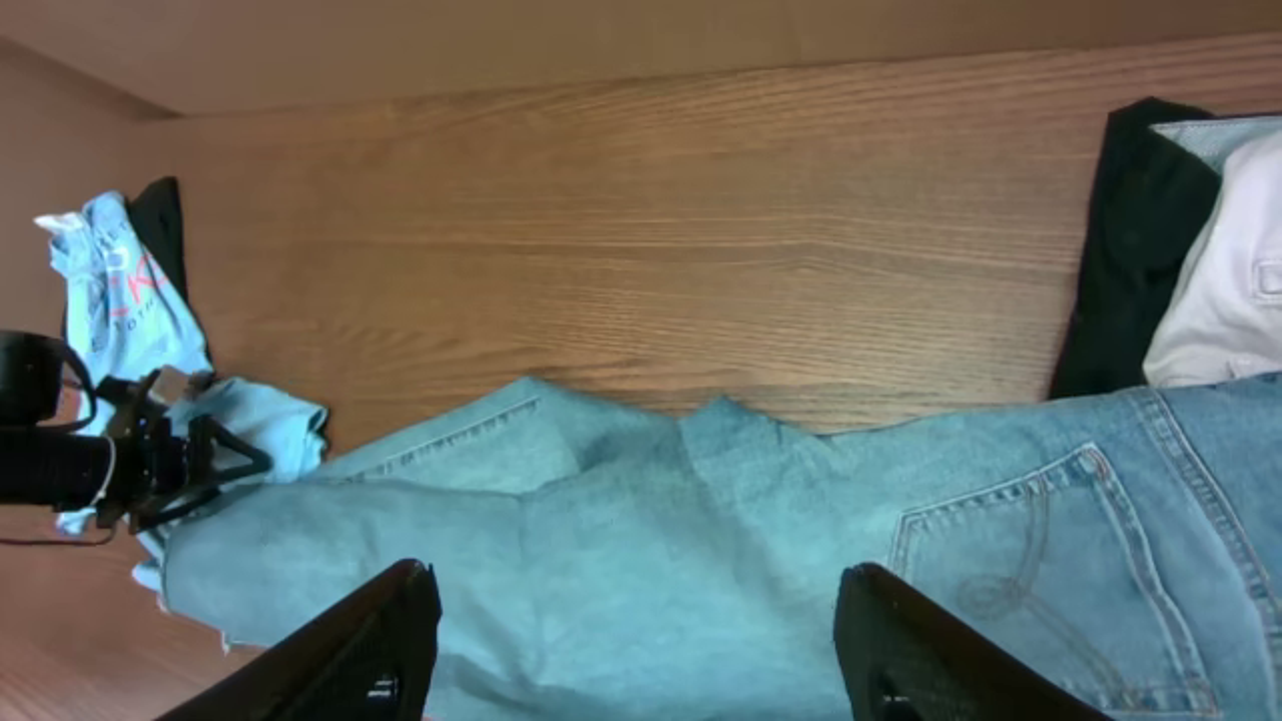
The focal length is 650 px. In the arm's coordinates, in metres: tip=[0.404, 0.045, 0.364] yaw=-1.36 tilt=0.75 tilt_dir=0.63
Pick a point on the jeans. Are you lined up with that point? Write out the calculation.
Jeans: pixel (637, 539)
Spot straight below the gripper: (832, 539)
Offset right in the image ≈ -0.125 m
Offset up in the image ≈ -0.002 m
Image right, in the arm's axes = (cos(yaw), sin(yaw)) = (cos(-1.36), sin(-1.36)) = (0.209, -0.978)
Image up, in the arm's axes = (-sin(yaw), cos(yaw)) = (0.978, 0.209)
Move = offset right × image right + offset up × image up = -0.125 × (0.209, -0.978) + (-0.002) × (0.978, 0.209) = (-0.028, 0.122) m
New position = tip + move = (0.404, 0.045) + (-0.028, 0.122) = (0.376, 0.167) m
Distance to move = √((-0.028)² + 0.122²) = 0.125 m
Lined up (within 0.02 m)? 0.125 ≥ 0.02, so no
